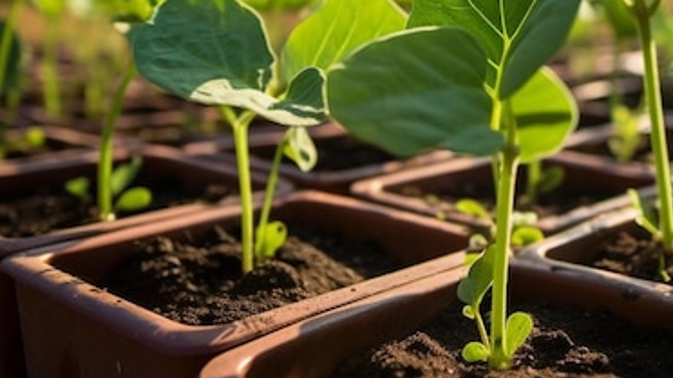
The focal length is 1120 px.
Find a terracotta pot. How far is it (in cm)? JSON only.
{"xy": [478, 183], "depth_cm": 46.1}
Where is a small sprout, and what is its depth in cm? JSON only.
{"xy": [118, 189], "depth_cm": 39.0}
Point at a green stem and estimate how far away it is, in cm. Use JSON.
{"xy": [503, 239], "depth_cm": 26.5}
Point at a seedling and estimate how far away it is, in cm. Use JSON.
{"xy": [483, 75], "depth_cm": 24.5}
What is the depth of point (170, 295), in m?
0.320
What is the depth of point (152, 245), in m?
0.347
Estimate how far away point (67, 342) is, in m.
0.304
